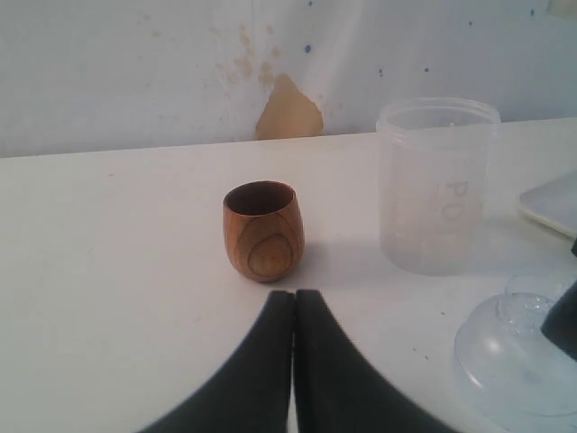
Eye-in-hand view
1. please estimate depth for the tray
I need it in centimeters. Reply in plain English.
Around 48.4cm.
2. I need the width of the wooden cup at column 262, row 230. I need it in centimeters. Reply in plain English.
About 7.1cm across.
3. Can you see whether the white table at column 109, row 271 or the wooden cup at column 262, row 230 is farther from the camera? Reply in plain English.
The more distant is the white table.
